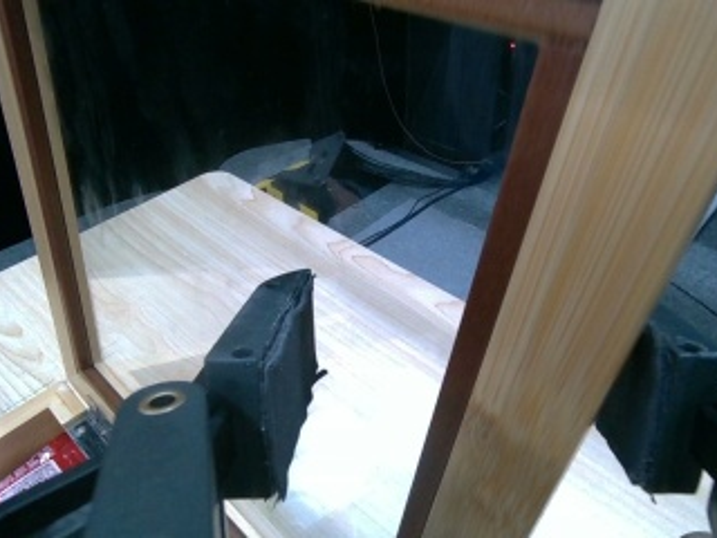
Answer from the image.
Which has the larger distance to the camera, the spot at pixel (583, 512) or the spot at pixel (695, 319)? The spot at pixel (695, 319).
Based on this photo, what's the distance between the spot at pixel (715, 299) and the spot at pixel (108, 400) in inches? Approx. 57.2 inches.
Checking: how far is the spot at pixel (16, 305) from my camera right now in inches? Approx. 16.4 inches.
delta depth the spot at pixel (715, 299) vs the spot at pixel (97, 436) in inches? Approx. 38.4 inches.
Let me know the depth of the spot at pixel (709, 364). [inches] Approx. 2.6 inches.
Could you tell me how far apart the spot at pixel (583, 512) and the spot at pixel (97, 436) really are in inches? Approx. 10.3 inches.
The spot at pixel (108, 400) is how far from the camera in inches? Approx. 9.6 inches.
